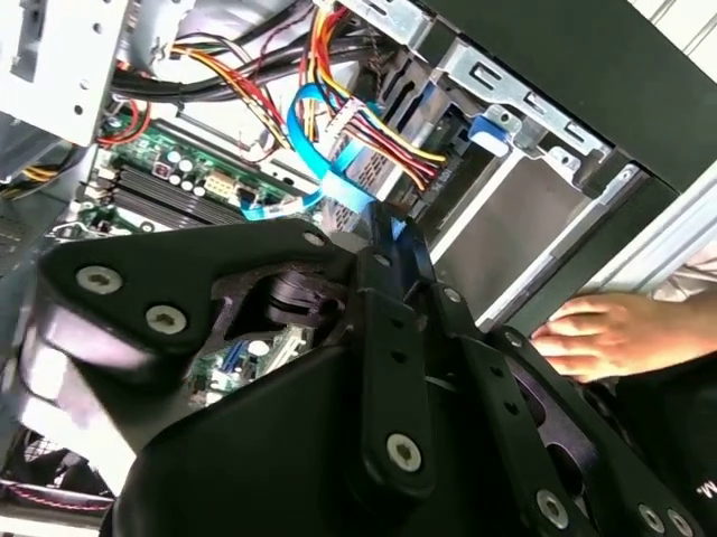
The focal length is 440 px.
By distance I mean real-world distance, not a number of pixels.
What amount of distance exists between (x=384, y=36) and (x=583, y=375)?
0.377 m

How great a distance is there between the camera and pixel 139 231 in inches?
13.88

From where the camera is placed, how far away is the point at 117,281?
0.072 metres

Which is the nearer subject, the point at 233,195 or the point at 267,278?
the point at 267,278

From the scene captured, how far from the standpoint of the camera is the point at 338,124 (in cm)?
17.1

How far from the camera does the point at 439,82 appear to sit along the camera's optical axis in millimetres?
201

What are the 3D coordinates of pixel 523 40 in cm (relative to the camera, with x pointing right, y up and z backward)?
(5.5, 7.5, -14.6)

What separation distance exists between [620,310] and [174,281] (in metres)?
0.463

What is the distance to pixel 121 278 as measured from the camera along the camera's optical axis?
0.240ft

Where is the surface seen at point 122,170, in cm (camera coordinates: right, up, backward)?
(-16.6, 6.8, -31.2)

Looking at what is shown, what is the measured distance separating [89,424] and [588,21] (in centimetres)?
17.5

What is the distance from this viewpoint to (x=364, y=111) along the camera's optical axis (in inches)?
6.52

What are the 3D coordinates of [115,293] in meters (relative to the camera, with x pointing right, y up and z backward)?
(-0.038, -0.004, -0.070)

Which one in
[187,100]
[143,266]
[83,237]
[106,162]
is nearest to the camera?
[143,266]

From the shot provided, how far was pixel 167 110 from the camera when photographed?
30.0 cm

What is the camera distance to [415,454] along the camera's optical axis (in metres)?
0.065

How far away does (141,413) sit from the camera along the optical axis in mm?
67

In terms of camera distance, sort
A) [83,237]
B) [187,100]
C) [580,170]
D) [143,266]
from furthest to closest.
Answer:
[83,237], [187,100], [580,170], [143,266]

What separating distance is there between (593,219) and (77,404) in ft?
0.657

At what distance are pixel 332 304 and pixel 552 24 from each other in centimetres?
11.8

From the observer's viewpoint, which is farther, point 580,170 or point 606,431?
point 580,170

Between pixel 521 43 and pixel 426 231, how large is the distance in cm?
8.8

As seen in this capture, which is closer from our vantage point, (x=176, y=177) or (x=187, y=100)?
(x=187, y=100)
